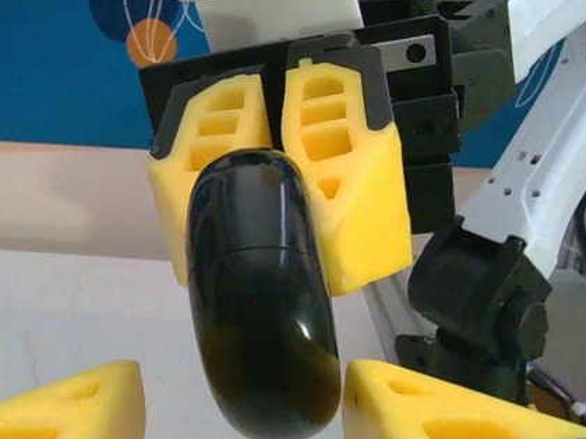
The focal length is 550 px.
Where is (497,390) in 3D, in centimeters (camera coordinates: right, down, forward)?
(14.3, 12.0, 41.0)

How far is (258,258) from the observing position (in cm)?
8.2

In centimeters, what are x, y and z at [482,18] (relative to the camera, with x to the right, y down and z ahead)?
(9.2, -9.9, 27.3)

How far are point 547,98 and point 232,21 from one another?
0.328m

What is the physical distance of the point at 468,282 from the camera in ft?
1.273

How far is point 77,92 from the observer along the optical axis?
660 mm

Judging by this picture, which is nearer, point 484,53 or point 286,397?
point 286,397

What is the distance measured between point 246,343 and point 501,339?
343 mm

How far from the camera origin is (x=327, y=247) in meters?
0.104

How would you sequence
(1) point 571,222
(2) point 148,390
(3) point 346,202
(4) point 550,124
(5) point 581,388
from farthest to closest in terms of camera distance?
1. (1) point 571,222
2. (5) point 581,388
3. (2) point 148,390
4. (4) point 550,124
5. (3) point 346,202

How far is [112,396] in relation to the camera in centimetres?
7.6

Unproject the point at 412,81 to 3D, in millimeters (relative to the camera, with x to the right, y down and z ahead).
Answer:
(36, -43, 171)

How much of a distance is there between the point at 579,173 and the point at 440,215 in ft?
0.876

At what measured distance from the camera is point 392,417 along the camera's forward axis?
0.242 feet

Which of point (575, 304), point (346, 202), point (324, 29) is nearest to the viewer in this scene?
point (346, 202)

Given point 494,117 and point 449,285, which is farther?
point 494,117

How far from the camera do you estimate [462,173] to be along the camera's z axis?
0.719 metres

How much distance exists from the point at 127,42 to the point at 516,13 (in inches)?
19.13

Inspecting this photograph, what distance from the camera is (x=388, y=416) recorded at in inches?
2.92

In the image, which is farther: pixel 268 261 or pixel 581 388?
pixel 581 388

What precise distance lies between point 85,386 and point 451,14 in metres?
0.285

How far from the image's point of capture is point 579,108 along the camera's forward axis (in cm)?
40.0
